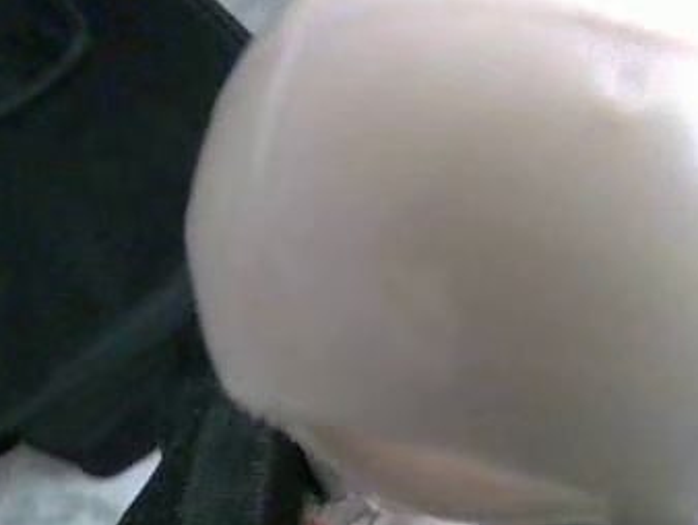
The spot at pixel x=440, y=180 appears at a camera distance of 6.2 centimeters.
The difference in camera distance, the spot at pixel x=34, y=383 minus the spot at pixel x=168, y=509, is 51.2 centimeters.
Looking at the spot at pixel x=445, y=472 and the spot at pixel x=350, y=517, the one further back is the spot at pixel x=350, y=517.
